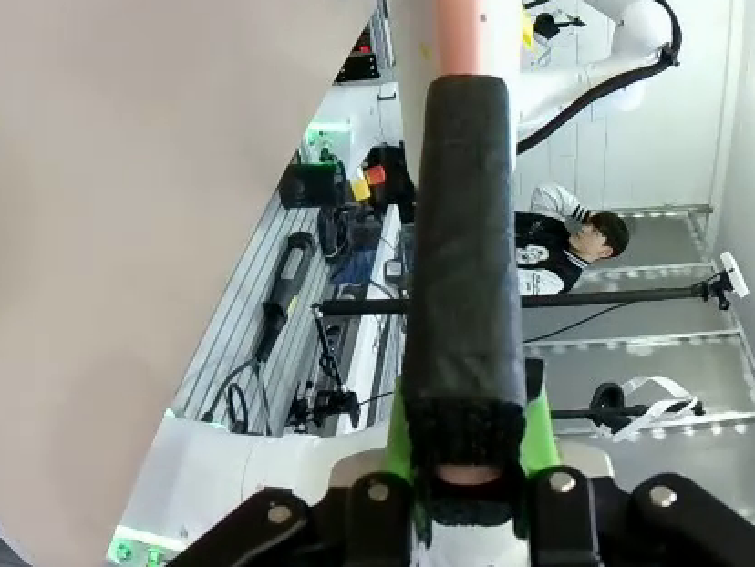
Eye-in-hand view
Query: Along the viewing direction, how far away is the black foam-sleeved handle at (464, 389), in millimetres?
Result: approximately 99 millimetres
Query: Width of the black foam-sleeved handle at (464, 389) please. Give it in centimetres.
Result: approximately 2 centimetres
